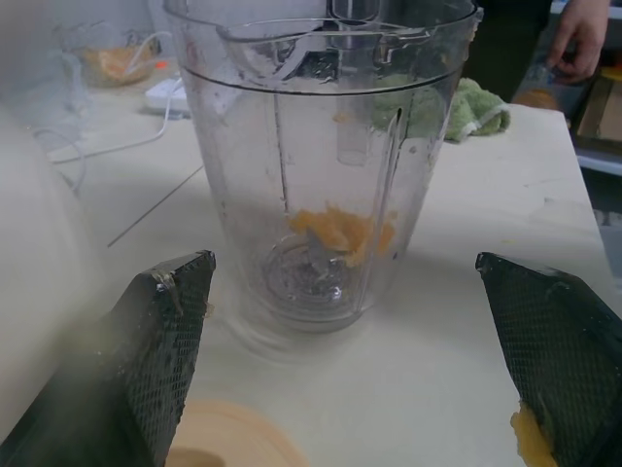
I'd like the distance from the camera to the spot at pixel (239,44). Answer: About 0.116 m.
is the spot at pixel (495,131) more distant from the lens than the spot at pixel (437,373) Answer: Yes.
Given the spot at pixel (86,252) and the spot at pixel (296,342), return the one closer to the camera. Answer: The spot at pixel (86,252).
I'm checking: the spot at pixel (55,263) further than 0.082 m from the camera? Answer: Yes.
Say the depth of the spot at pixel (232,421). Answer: About 0.177 m.
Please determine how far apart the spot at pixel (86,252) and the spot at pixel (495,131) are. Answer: About 0.474 m.
